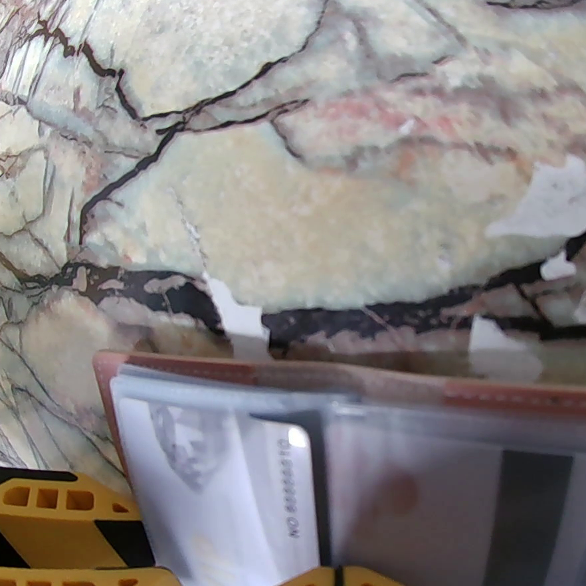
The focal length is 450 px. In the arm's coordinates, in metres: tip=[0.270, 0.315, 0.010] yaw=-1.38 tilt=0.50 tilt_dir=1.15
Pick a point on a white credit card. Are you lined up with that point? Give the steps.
White credit card: at (183, 497)
Spot straight below the gripper: (354, 551)
Offset right in the picture ≈ -0.049 m
Offset up in the picture ≈ 0.001 m
Picture right, in the arm's axes = (cos(yaw), sin(yaw)) = (cos(-1.38), sin(-1.38)) = (0.190, -0.982)
Picture up, in the arm's axes = (-sin(yaw), cos(yaw)) = (0.982, 0.190)
Move = offset right · picture right + offset up · picture up = -0.049 · (0.190, -0.982) + 0.001 · (0.982, 0.190) = (-0.008, 0.048) m
Goal = tip + move = (0.270, 0.315) + (-0.008, 0.048) = (0.262, 0.363) m
Length of the move = √((-0.008)² + 0.048²) = 0.049 m
Lined up (within 0.02 m)? 0.049 ≥ 0.02, so no
